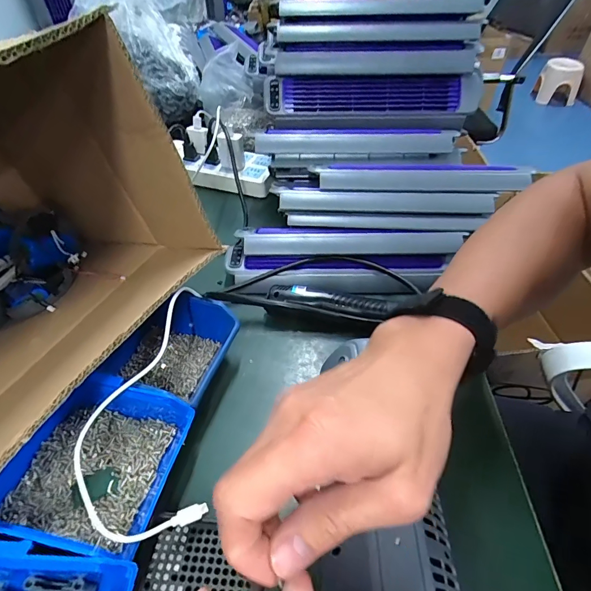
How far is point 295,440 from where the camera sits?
0.161m

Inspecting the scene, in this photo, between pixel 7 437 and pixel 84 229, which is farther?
pixel 84 229

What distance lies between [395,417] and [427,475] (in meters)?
0.028

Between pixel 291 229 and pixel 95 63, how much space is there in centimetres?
26.4

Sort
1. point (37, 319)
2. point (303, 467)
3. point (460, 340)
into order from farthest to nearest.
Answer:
1. point (37, 319)
2. point (460, 340)
3. point (303, 467)

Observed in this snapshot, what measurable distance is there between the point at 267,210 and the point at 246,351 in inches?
9.82

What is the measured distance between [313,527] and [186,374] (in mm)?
250

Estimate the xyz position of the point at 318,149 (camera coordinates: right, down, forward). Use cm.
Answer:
(3.2, -20.9, 54.3)

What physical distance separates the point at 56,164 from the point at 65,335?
9.07 inches

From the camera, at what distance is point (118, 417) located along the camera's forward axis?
34.3 centimetres

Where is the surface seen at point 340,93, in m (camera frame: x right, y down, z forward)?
(0.064, -0.289, 0.543)

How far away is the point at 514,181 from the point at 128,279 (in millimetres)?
502

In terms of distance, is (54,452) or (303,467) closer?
(303,467)

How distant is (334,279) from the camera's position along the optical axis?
482 mm

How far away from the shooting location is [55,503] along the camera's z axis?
11.58 inches

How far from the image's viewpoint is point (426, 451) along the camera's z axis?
173mm

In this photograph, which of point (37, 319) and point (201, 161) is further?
point (201, 161)

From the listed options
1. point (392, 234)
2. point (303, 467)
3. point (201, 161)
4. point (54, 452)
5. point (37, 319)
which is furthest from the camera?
point (201, 161)

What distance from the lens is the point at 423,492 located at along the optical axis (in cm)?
16.5

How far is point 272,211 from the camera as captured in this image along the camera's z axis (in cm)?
56.8

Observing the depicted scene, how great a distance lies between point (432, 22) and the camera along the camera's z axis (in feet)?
1.689

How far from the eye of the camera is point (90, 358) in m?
0.389

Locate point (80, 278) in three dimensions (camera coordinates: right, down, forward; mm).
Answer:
(-254, -20, 448)
